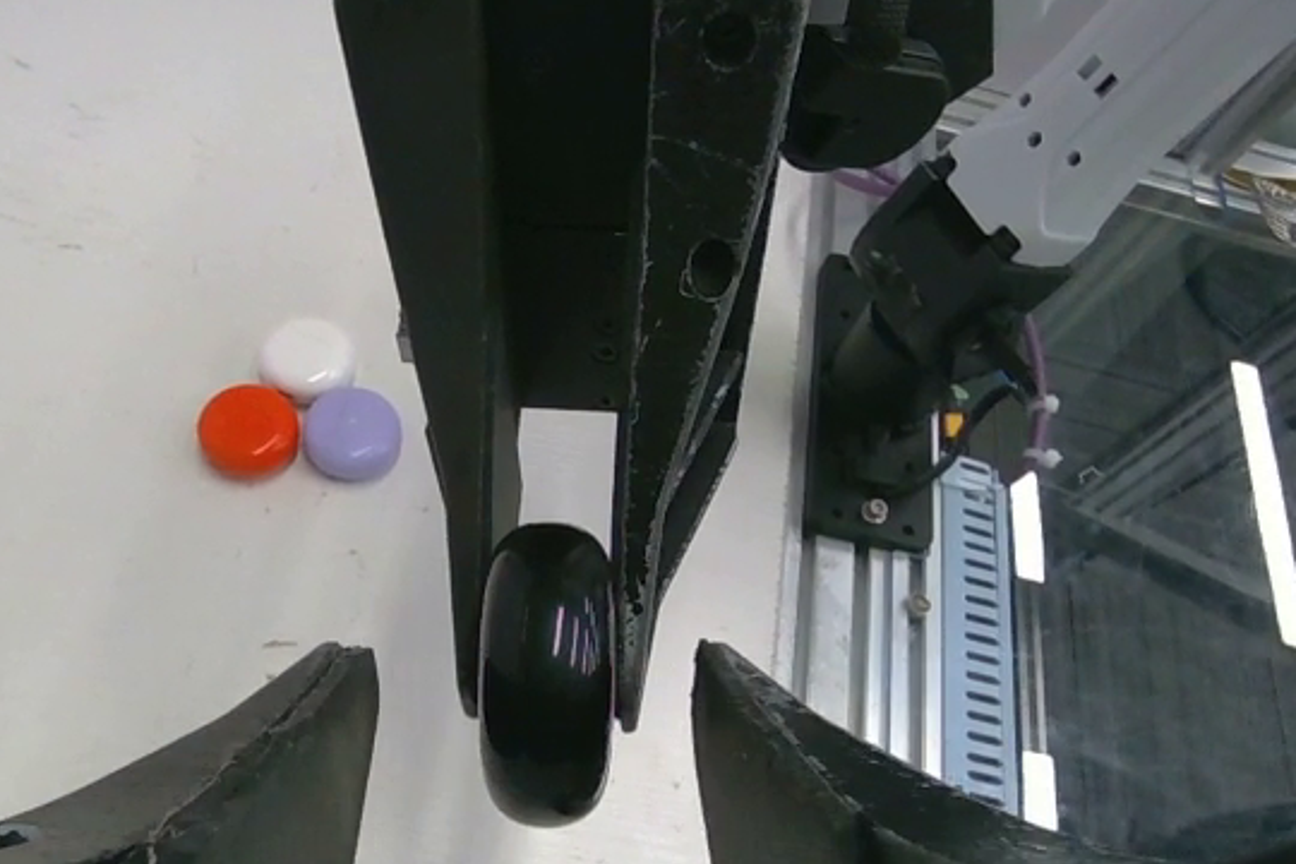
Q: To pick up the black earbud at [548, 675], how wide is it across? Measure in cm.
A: 2.0 cm
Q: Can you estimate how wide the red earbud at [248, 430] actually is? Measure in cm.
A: 4.8 cm
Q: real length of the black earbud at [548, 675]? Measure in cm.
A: 4.8 cm
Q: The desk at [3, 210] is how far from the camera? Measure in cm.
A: 51.8 cm
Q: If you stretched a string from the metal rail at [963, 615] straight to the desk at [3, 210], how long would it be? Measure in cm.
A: 56.7 cm
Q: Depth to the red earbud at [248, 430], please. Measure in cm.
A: 45.6 cm
